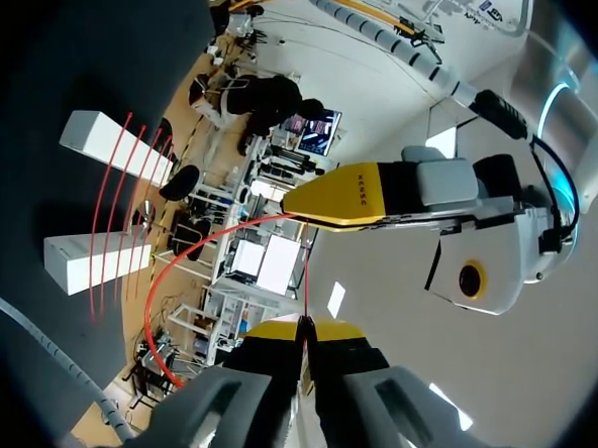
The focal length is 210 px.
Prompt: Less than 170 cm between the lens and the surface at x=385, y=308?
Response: no

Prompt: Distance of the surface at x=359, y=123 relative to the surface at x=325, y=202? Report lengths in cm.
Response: approximately 422.5 cm

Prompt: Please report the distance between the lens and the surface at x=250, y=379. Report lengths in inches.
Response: approximately 1.9 in

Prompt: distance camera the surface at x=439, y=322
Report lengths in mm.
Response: approximately 1356 mm

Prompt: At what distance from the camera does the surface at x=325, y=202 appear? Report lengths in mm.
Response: approximately 98 mm

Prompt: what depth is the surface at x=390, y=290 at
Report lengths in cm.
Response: approximately 230.7 cm

